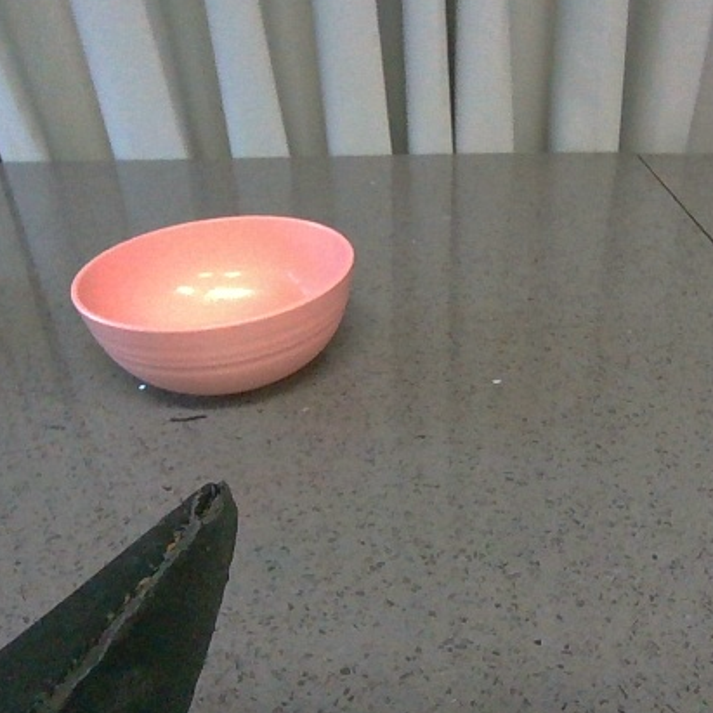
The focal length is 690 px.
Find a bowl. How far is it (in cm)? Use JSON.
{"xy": [219, 306], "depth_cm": 40.2}
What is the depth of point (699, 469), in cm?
29.5
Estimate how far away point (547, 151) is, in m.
0.778
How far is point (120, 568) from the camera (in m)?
0.077
